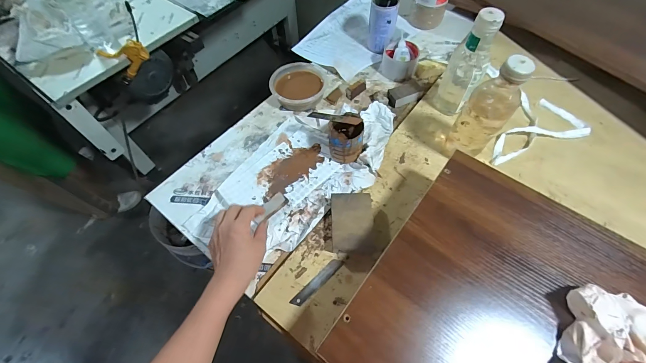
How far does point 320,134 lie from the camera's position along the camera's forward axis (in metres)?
0.64

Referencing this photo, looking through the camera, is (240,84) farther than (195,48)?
Yes

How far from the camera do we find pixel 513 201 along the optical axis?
426 mm

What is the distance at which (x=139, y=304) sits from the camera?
1.24m

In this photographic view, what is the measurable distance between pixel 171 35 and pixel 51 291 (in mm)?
1278

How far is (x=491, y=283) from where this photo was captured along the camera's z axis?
1.216ft

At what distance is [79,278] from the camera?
136.7 centimetres

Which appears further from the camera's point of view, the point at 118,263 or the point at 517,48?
the point at 118,263

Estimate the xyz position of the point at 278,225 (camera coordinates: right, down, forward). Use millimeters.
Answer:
(-80, 79, 540)

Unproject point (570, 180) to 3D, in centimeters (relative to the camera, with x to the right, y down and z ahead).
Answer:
(46.7, -0.3, 57.0)

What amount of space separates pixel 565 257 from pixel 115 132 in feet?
4.88

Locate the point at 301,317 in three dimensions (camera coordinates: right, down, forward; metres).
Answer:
(-0.033, 0.202, 0.451)

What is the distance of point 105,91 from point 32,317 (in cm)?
103.0

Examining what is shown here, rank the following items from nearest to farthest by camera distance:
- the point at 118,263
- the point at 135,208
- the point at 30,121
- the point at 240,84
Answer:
1. the point at 30,121
2. the point at 118,263
3. the point at 135,208
4. the point at 240,84

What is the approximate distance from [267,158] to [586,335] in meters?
0.53

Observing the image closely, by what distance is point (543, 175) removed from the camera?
0.57 m

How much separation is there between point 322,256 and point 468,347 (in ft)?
0.78

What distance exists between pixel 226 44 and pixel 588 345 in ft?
5.50

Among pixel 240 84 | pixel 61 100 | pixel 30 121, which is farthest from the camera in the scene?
pixel 240 84

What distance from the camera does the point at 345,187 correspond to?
562 mm

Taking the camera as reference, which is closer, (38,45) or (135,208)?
(38,45)

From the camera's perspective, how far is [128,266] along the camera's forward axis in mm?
1375

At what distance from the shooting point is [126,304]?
4.131 feet
